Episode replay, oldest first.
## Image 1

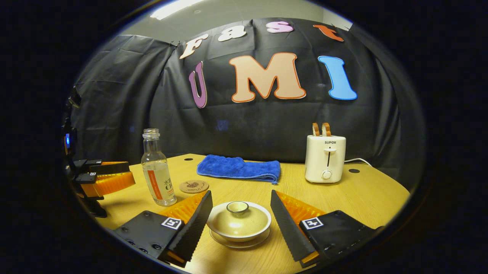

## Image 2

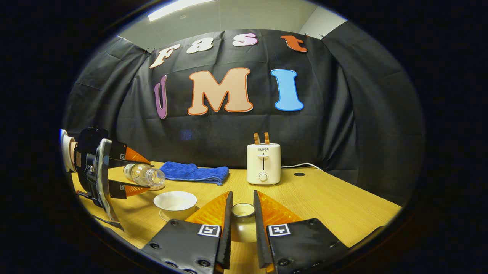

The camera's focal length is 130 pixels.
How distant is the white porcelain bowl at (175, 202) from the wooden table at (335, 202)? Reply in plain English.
Just about 385 millimetres.
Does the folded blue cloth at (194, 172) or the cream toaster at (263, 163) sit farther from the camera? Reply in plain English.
The folded blue cloth, I'd say.
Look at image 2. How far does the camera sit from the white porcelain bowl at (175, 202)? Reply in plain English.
About 185 millimetres from the camera.
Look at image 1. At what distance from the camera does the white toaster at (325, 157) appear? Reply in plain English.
312 millimetres.
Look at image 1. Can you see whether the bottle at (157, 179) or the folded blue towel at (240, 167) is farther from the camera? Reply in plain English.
the folded blue towel
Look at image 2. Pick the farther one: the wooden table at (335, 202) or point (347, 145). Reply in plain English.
Probably point (347, 145).
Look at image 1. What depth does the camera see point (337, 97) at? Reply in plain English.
Roughly 439 millimetres from the viewpoint.
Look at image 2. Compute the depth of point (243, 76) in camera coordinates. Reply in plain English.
It's about 649 millimetres away.
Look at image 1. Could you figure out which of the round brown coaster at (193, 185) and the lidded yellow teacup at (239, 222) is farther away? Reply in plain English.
I think the round brown coaster.
